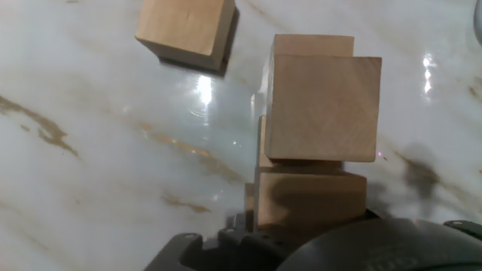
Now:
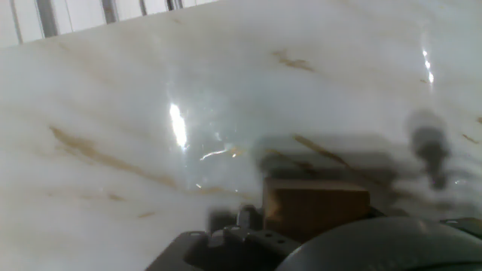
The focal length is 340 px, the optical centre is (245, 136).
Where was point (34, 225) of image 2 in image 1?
out of view
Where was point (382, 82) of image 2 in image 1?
out of view
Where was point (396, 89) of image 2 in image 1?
out of view
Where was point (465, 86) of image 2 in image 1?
out of view
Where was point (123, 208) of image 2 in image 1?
out of view
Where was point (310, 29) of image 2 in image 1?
out of view
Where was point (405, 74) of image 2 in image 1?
out of view
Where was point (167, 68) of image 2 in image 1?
out of view
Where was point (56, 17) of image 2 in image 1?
out of view
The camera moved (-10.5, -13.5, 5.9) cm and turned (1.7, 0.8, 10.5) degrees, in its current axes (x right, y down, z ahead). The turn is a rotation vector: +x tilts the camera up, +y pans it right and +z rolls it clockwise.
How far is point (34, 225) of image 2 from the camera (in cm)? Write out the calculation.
Match in image 1: out of view, so can't triangulate
Depth by eye ≈ 23.9 cm
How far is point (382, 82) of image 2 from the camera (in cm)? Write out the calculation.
Match in image 1: out of view, so can't triangulate
Depth by eye ≈ 25.1 cm
